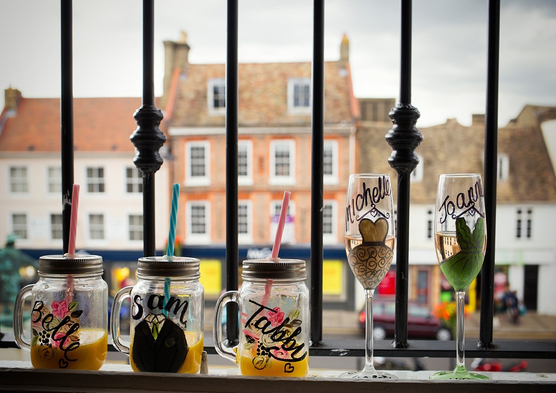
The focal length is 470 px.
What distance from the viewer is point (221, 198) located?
9.80 metres

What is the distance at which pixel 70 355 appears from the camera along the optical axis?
0.58 metres

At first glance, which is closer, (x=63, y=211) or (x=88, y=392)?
(x=88, y=392)

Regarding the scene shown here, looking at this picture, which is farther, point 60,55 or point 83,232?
point 83,232

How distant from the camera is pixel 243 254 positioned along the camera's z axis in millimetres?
9648

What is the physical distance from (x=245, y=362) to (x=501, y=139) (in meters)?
10.3

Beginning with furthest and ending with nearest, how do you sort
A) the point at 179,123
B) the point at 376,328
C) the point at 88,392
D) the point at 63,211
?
1. the point at 179,123
2. the point at 376,328
3. the point at 63,211
4. the point at 88,392

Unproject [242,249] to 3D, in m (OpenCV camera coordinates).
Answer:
(-0.72, 1.06, 9.46)

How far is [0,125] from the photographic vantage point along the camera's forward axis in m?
9.96

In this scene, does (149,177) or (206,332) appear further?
(206,332)

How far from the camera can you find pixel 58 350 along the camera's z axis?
576mm

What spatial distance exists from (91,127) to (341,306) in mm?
6570

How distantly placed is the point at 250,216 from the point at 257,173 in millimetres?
895

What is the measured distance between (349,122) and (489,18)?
28.8 feet

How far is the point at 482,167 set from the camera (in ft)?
33.6

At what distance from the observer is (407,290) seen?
0.67m

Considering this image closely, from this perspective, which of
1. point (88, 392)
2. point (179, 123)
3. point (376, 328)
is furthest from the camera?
point (179, 123)

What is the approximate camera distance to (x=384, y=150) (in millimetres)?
9742

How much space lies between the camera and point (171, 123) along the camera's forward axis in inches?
371

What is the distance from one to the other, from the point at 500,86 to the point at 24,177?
1056cm

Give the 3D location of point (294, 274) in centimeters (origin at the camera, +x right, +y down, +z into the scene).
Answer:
(2, 9, 55)

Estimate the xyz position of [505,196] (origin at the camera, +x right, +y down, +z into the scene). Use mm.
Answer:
(4580, 5, 9500)

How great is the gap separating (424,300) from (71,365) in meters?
10.3
